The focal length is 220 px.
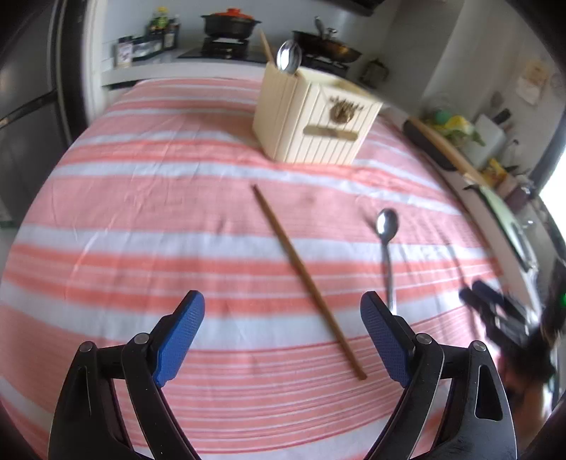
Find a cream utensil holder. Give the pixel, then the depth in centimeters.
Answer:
[314, 117], 24.9 centimeters

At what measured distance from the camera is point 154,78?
450 millimetres

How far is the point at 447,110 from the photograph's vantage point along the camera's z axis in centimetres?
63.2

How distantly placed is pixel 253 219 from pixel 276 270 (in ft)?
0.196

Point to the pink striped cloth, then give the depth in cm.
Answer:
(141, 219), 18.6 cm

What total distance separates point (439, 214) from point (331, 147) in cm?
25.9

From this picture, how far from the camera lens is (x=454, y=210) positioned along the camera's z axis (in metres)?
0.385

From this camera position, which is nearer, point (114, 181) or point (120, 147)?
point (114, 181)

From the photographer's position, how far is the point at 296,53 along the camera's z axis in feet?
0.814

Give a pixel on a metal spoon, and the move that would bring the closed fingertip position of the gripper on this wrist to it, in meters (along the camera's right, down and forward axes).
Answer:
(386, 243), offset (0.133, -0.022, 0.123)

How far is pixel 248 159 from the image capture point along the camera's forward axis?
28.3cm

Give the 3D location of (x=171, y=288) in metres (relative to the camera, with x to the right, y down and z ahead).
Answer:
(-0.089, 0.044, 0.158)

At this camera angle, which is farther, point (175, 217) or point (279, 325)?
point (175, 217)

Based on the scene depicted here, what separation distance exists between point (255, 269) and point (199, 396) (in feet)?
0.385

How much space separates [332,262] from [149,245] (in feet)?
0.581

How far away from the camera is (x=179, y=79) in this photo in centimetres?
46.5

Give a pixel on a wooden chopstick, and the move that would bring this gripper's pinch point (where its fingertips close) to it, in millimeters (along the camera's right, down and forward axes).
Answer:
[307,279], offset (24, 6, 64)

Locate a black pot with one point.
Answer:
(230, 25)

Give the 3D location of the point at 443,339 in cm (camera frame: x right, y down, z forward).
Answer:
(19.4, 12.6, 18.5)

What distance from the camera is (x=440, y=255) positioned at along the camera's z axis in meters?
0.275

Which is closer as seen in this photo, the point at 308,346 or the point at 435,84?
the point at 308,346

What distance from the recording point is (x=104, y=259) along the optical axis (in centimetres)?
15.0

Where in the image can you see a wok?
[328,42]
